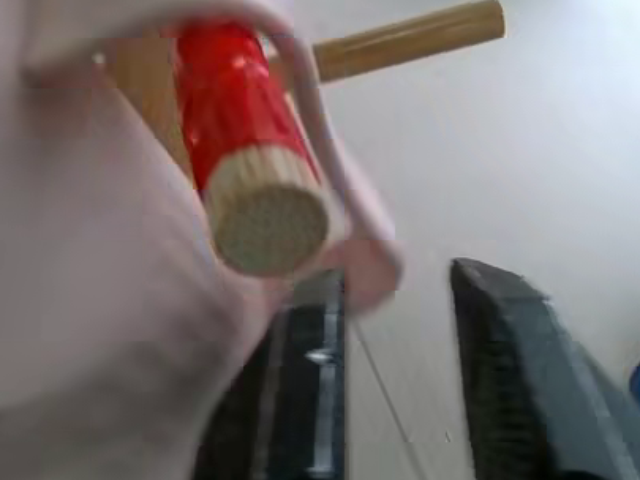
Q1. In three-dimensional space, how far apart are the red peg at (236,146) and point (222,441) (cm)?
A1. I get 3.2 cm.

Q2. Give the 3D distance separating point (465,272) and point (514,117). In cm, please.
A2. Somewhere around 27.0 cm.

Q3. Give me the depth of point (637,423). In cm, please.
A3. Maybe 6.4 cm.

